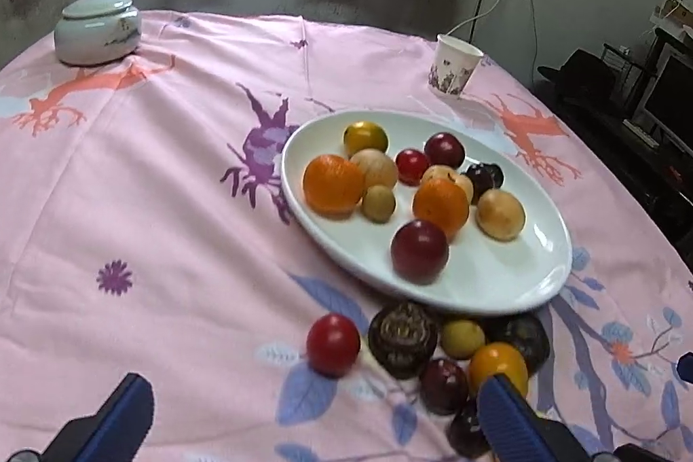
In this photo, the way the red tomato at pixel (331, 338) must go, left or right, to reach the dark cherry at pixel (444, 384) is right.
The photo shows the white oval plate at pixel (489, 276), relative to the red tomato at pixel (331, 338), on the right.
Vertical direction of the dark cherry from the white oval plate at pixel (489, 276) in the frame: down
